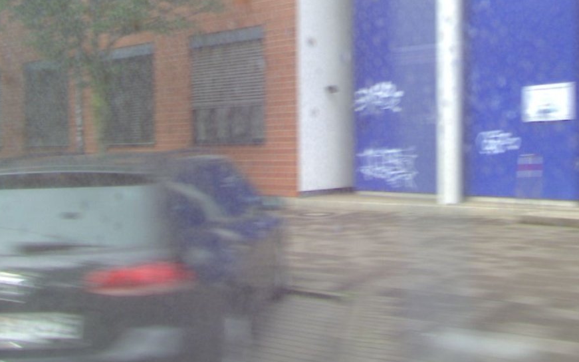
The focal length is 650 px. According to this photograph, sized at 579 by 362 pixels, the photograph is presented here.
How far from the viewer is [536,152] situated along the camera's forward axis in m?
11.3

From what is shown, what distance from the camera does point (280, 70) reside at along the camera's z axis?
14.1m

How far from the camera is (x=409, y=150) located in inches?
528

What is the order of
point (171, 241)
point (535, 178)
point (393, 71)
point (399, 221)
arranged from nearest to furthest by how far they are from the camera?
point (171, 241) → point (535, 178) → point (399, 221) → point (393, 71)

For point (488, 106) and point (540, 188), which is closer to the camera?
point (540, 188)

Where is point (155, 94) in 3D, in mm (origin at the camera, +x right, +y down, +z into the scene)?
(-3376, -2090, 16611)

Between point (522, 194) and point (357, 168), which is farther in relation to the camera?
point (357, 168)

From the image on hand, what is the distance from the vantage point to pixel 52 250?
3063 mm

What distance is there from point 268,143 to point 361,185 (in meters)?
2.24

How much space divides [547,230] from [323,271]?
4012mm

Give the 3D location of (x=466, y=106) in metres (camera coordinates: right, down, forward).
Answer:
(3.41, -1.37, 12.35)

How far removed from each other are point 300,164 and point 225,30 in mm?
3602

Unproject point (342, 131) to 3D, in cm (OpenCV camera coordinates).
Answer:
(125, -113, 1531)

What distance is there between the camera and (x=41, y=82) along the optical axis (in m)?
20.0

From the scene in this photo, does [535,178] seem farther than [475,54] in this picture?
No

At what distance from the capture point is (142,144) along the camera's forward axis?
56.4ft

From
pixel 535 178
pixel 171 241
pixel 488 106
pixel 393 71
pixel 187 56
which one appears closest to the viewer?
pixel 171 241

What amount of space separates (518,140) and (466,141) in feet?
3.70

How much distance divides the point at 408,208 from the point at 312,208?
7.03 feet

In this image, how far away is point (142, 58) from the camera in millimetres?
17113

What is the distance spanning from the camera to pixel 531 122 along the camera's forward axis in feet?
37.3

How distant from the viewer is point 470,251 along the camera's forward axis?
823cm

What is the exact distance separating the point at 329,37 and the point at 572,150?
6.20 m
